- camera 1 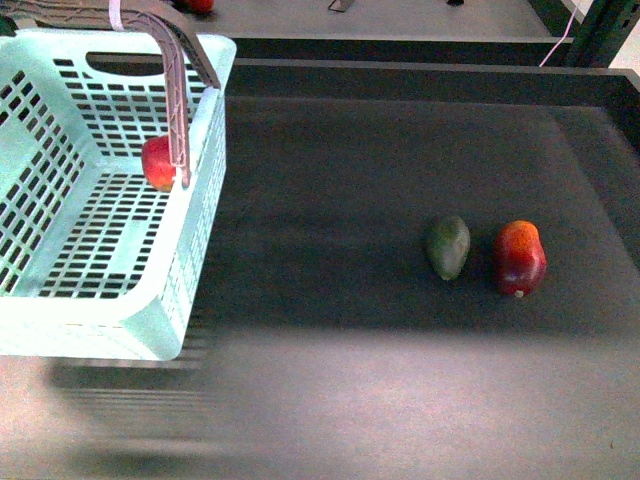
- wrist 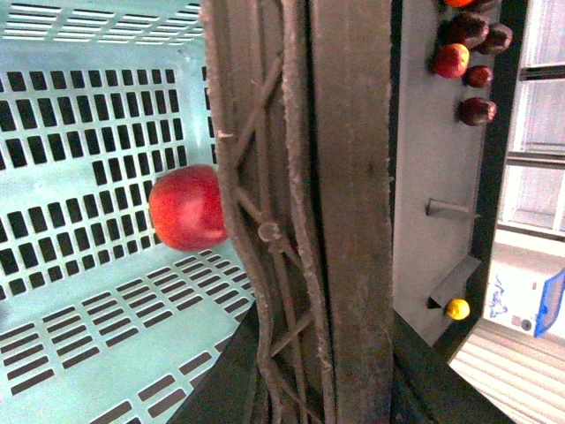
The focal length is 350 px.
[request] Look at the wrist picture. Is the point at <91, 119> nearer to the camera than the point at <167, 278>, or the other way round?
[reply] The point at <91, 119>
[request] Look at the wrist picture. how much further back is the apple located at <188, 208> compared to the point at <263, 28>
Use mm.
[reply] ~247 millimeters
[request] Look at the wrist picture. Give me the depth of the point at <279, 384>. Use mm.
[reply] ~71 millimeters
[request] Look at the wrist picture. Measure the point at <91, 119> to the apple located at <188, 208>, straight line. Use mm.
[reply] ~105 millimeters
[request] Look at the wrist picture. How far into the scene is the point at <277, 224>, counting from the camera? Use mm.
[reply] ~70 millimeters
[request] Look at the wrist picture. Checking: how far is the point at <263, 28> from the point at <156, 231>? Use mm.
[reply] ~288 millimeters
